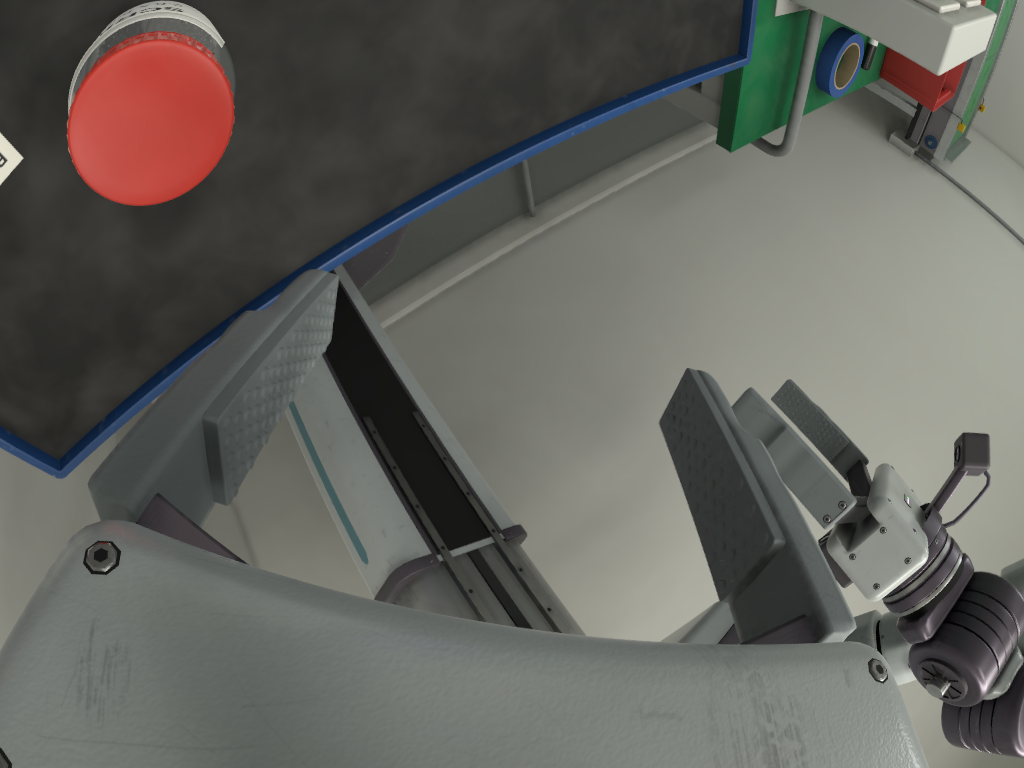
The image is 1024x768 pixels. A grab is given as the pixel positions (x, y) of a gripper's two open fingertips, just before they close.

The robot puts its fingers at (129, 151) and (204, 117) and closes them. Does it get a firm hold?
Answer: No

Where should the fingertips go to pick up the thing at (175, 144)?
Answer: [[51, 111], [252, 95]]

